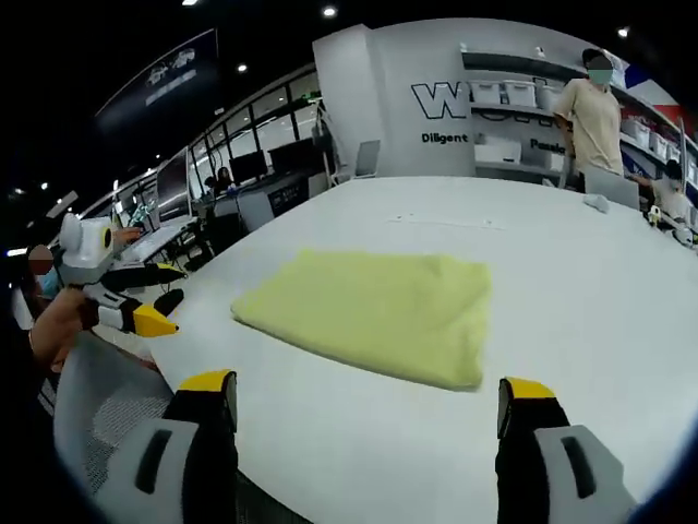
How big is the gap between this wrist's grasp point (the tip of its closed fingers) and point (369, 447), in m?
0.094

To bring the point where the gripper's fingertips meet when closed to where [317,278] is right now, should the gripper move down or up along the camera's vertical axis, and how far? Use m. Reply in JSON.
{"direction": "up", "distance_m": 0.046}

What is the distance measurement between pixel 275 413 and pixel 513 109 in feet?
7.456

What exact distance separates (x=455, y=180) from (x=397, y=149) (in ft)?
6.208

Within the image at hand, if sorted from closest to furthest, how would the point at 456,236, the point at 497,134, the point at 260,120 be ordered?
the point at 456,236 < the point at 497,134 < the point at 260,120

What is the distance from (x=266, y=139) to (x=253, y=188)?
7.236 feet

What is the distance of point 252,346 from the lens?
27.6 centimetres

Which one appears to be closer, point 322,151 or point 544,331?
point 544,331

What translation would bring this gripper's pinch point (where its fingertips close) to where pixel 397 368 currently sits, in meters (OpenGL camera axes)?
(0.025, -0.041, -0.091)

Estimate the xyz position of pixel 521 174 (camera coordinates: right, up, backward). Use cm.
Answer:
(168.5, 104.7, -183.0)

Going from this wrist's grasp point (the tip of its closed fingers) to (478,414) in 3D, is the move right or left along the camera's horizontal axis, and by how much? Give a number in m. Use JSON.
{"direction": "right", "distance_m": 0.092}

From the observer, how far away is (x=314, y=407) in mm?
194

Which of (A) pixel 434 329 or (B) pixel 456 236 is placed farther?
(B) pixel 456 236

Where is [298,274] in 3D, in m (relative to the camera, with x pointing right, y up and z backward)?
(-0.115, -0.002, -0.409)

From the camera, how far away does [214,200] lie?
2352 millimetres

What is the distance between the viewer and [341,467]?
0.457 feet

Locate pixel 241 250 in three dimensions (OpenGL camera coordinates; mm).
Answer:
(-345, 66, -595)

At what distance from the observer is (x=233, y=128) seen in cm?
355.6

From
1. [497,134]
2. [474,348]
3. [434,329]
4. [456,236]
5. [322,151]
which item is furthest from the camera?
[322,151]

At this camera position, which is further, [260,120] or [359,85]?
[260,120]

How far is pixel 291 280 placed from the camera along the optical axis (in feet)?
1.307

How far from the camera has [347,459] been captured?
146 millimetres

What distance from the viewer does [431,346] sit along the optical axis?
9.24 inches

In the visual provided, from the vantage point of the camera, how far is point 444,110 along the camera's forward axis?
1980 mm

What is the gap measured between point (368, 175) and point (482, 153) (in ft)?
3.677

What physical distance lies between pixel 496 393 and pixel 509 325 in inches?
3.77

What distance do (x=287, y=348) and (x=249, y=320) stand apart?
10.0 centimetres
